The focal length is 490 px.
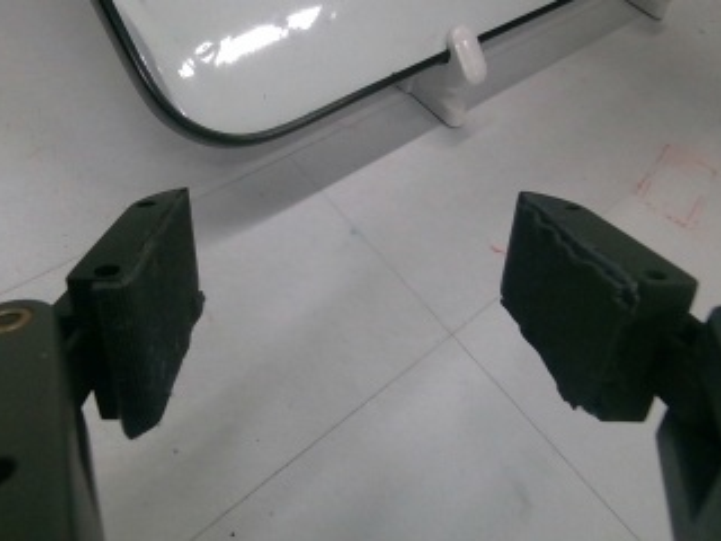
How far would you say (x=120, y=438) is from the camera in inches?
5.05

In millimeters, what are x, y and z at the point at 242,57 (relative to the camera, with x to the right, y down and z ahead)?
(-36, -65, 147)

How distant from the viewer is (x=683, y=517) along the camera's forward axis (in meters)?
0.07

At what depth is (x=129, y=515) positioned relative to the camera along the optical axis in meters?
0.12

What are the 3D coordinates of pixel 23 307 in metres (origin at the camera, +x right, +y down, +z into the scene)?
(-0.053, 0.006, 0.072)

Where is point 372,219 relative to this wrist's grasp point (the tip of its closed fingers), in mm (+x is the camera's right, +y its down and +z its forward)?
(8, -14, 75)

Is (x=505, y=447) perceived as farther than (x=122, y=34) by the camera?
Yes

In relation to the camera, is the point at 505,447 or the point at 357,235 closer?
the point at 505,447

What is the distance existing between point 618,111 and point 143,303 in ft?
0.80

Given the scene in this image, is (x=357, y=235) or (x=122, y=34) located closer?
(x=122, y=34)

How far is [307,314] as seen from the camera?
158mm

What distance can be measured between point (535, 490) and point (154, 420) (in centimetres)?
11.2

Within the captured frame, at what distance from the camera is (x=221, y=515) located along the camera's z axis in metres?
0.12

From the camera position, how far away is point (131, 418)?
0.260 feet

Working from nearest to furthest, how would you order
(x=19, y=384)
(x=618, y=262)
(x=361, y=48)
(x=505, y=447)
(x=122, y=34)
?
(x=19, y=384), (x=618, y=262), (x=122, y=34), (x=505, y=447), (x=361, y=48)

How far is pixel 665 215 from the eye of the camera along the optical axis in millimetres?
212

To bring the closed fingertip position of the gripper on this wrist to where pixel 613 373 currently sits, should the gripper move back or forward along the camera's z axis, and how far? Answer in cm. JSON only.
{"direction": "back", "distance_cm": 2.4}

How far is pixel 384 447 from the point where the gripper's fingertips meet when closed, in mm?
66

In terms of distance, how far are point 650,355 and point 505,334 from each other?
0.09 meters

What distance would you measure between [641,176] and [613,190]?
18 millimetres

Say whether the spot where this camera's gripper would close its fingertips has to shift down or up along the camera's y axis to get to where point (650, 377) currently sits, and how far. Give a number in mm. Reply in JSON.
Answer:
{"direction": "down", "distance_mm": 22}

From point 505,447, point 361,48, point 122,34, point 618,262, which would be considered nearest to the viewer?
point 618,262

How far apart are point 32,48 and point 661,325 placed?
0.797 feet

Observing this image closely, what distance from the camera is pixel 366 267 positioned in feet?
0.56

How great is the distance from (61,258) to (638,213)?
0.723 ft

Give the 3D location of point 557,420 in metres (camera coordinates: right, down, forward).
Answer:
(0.061, 0.047, 0.156)

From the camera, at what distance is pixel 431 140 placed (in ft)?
0.69
